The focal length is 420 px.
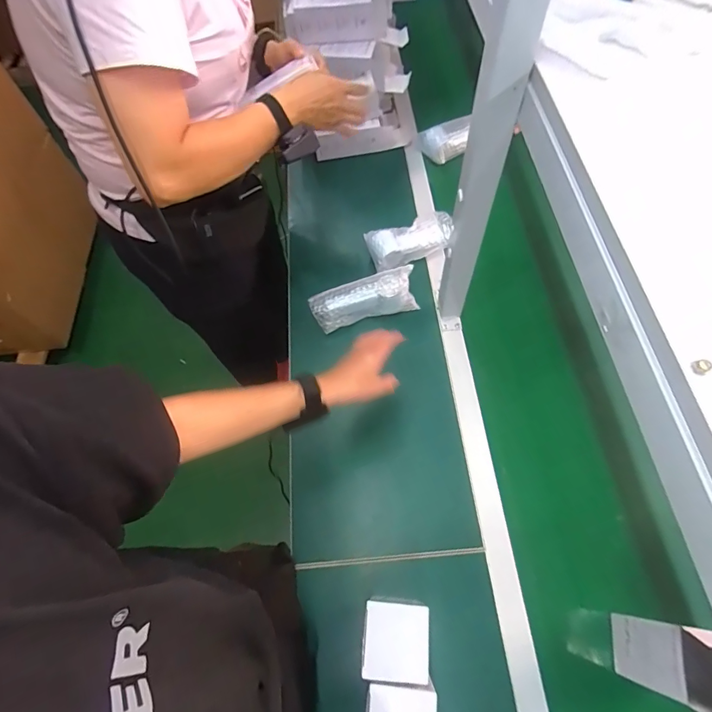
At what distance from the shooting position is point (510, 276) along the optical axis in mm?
796

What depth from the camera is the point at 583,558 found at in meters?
0.667

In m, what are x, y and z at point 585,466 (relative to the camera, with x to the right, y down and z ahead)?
(0.392, 0.189, 0.720)

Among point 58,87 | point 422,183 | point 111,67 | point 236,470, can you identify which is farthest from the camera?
point 422,183

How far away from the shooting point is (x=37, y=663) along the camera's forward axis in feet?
0.652

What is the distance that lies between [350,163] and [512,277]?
536 millimetres

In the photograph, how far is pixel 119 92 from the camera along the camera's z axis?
19.03 inches

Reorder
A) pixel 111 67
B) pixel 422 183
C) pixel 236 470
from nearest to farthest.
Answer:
pixel 111 67 → pixel 236 470 → pixel 422 183

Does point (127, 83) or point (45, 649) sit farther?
point (127, 83)

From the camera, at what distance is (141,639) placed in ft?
0.875

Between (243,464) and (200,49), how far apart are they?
2.078ft

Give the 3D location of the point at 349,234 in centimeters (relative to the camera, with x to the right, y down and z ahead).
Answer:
(-1.5, -29.9, 104.1)

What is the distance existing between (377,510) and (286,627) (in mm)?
279

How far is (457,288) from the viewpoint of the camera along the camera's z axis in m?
0.762

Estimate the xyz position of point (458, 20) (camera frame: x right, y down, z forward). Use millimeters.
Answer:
(424, -1390, 1751)

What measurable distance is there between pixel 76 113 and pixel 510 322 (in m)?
0.778

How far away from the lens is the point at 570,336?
761mm

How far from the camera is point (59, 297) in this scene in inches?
63.28

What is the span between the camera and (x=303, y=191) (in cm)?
102.0

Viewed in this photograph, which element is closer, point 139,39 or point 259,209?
point 139,39

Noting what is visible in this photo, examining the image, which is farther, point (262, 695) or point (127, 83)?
point (127, 83)

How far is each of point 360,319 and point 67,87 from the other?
56.1cm

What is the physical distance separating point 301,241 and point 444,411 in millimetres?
514
